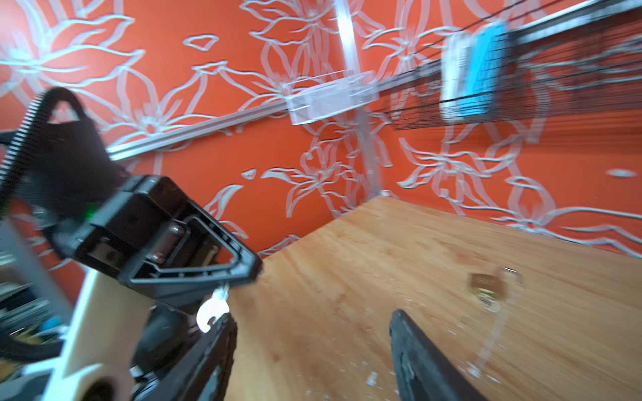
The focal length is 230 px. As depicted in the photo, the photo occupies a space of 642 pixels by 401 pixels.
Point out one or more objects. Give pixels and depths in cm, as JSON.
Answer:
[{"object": "key", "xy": [212, 309], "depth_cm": 13.8}]

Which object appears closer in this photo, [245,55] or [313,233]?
[245,55]

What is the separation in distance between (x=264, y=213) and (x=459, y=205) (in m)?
0.619

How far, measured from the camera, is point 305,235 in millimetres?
866

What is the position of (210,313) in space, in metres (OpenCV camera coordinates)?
(-0.062, 0.068, 0.136)

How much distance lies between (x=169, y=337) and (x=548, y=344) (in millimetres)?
570

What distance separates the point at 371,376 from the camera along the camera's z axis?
34.1cm

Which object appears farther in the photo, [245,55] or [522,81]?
[245,55]

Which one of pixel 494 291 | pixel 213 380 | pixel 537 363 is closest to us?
pixel 213 380

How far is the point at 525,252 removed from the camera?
0.464 m

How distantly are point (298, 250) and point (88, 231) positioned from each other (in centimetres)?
61.4

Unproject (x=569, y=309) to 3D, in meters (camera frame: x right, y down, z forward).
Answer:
(0.395, 0.167, 0.347)

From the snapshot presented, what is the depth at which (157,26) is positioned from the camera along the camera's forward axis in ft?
1.898

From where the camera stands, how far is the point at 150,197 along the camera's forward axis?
15.7 cm

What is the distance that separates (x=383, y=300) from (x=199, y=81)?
70.8cm

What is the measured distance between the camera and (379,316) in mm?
430

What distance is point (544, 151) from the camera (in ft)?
1.547

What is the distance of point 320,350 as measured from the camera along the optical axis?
1.322 feet
